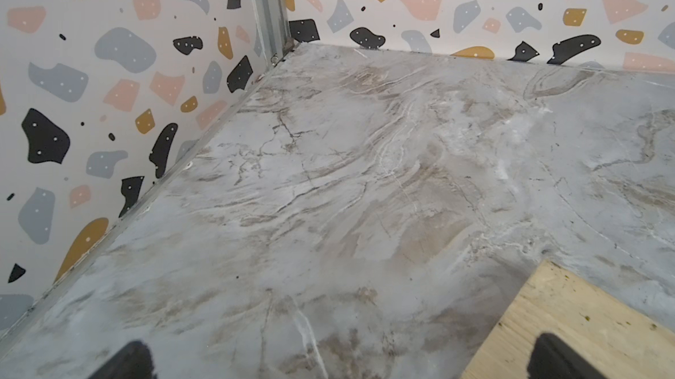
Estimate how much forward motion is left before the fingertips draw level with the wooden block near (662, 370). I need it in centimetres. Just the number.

3.7

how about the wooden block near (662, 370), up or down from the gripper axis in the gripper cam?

down

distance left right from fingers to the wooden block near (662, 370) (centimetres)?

13.0 right

